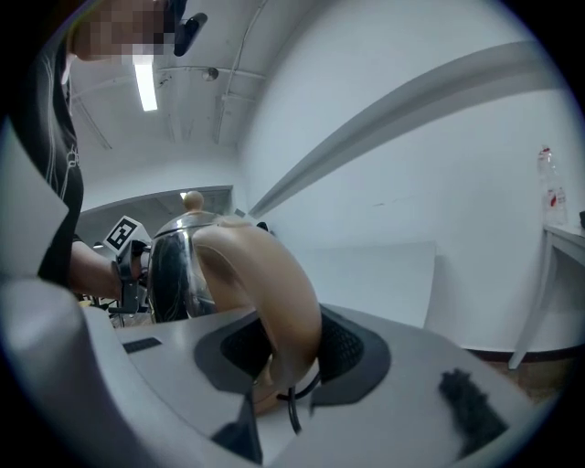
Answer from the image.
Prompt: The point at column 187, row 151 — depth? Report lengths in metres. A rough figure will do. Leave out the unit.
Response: 2.1

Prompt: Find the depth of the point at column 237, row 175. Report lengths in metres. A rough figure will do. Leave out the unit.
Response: 2.5

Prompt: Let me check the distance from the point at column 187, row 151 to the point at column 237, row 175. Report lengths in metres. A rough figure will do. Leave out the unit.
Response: 1.1

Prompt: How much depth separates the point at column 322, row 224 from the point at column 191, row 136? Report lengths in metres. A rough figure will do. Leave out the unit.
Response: 0.9

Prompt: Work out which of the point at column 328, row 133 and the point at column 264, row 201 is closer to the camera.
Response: point at column 328, row 133

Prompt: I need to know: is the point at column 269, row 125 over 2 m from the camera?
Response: no

